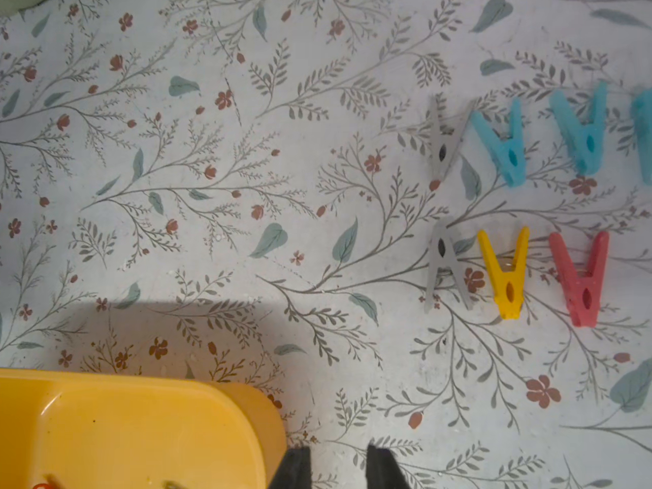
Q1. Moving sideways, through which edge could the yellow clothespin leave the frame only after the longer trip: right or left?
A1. left

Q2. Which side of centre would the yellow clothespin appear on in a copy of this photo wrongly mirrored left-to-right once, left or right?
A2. left

